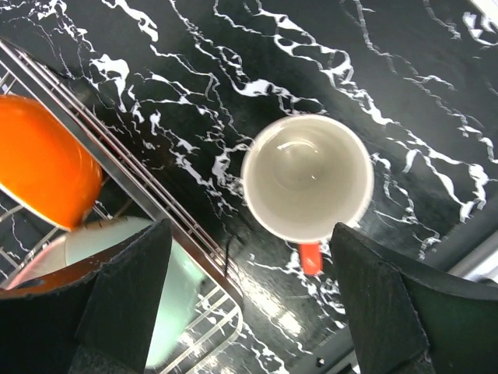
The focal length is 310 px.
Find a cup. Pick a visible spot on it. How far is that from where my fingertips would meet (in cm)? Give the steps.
Where the fingertips would meet: at (248, 230), depth ≈ 14.9 cm
Cup: at (306, 173), depth ≈ 28.7 cm
Ahead = object depth - fingertip depth = 28.7 - 14.9 = 13.8 cm
Right of the fingertips ≈ 5.3 cm
Down from the fingertips ≈ -3.5 cm
Straight-line distance = sqrt(ahead^2 + right^2 + down^2) = sqrt(13.8^2 + 5.3^2 + (-3.5)^2) = 15.2 cm
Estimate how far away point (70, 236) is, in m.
0.20
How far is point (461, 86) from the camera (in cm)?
27.0
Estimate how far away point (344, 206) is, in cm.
21.6
